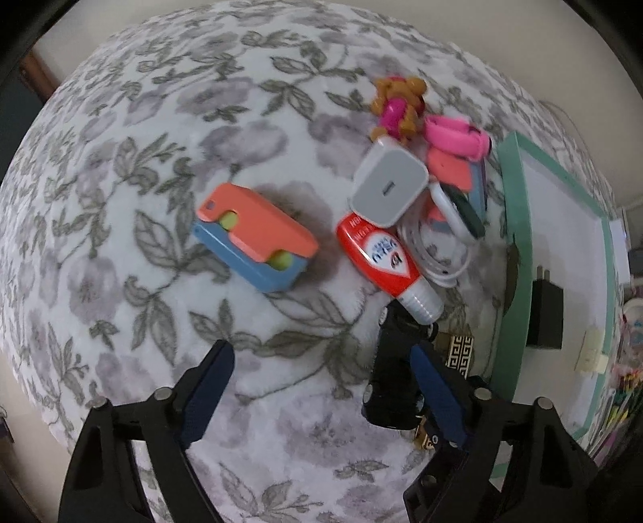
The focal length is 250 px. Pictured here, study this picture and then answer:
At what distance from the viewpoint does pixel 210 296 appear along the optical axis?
139 millimetres

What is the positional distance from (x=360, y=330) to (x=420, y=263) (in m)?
0.053

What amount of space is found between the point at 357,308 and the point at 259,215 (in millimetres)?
77

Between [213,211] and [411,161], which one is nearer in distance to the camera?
[411,161]

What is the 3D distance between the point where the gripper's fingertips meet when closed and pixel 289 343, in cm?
2.0

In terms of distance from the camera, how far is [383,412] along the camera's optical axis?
105mm

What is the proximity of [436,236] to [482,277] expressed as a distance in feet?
0.158

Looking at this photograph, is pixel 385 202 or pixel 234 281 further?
pixel 234 281

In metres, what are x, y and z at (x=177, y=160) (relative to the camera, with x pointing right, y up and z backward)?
(-0.107, 0.087, -0.148)

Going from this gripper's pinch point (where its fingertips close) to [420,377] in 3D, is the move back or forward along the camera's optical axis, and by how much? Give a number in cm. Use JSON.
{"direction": "back", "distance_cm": 3.2}

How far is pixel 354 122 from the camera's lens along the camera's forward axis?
0.530 ft

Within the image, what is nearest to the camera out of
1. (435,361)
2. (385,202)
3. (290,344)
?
(435,361)

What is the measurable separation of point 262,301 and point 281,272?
0.088 feet

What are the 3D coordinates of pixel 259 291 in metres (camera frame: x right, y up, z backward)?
(-0.036, -0.009, -0.141)

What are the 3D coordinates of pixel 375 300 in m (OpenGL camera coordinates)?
(0.033, -0.014, -0.145)

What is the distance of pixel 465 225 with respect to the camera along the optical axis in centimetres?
10.7

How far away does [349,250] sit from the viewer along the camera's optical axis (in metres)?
0.135

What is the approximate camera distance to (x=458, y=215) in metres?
0.108

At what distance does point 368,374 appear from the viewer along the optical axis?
0.139m

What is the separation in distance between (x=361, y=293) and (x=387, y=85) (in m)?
0.134

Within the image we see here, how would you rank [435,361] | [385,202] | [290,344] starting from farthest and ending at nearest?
1. [290,344]
2. [385,202]
3. [435,361]

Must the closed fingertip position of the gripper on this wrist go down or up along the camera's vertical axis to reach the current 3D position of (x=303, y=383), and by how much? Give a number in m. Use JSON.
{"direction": "down", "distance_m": 0.028}

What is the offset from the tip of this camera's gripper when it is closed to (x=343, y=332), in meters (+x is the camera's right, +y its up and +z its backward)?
(0.014, 0.002, -0.011)

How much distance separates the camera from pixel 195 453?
12.3 centimetres

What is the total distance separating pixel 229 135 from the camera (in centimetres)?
15.4

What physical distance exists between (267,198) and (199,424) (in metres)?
0.130

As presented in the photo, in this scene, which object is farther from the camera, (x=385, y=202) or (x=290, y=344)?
(x=290, y=344)
